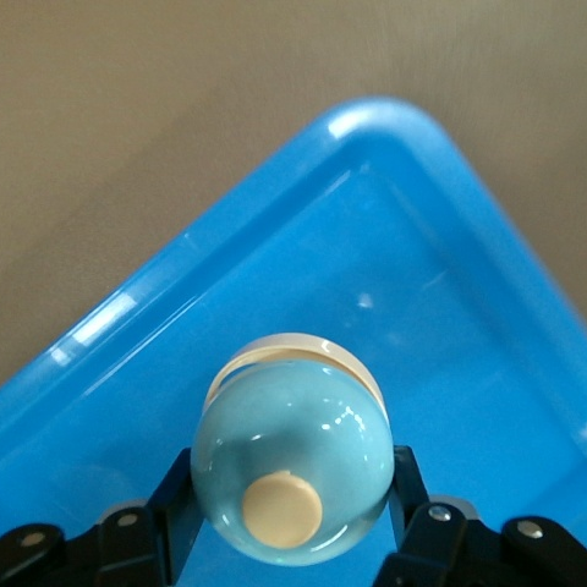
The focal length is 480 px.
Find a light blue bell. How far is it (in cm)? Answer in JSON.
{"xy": [300, 428], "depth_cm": 11.6}
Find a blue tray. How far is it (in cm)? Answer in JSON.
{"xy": [520, 367], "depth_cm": 23.1}
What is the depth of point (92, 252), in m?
0.213
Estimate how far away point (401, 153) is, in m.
0.188
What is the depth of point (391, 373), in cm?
22.8
